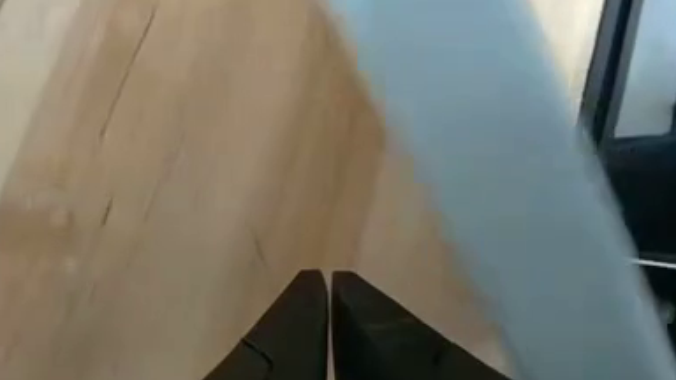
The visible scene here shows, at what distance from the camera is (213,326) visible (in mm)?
114

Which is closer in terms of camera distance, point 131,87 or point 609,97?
point 131,87

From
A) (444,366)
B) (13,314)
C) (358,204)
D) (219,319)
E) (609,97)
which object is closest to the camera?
(444,366)

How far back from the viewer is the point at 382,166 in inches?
5.57

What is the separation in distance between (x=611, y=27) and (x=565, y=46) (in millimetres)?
27

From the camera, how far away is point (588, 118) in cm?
19.1

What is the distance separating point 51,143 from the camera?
0.315 ft

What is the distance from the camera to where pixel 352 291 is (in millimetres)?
95

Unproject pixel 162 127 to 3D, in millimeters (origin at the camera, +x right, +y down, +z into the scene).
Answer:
(-34, -12, 108)

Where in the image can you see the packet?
[469,120]

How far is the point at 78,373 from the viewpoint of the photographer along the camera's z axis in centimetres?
9.8

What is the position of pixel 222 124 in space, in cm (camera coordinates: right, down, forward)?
(-2.4, -1.4, 11.6)

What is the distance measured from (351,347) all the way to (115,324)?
4.6 centimetres

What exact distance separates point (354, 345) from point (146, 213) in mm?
48

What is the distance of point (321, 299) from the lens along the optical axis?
91 millimetres

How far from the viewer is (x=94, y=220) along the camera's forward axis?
0.100 metres

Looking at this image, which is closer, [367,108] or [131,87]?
[131,87]

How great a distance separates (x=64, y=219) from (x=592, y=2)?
6.88 inches
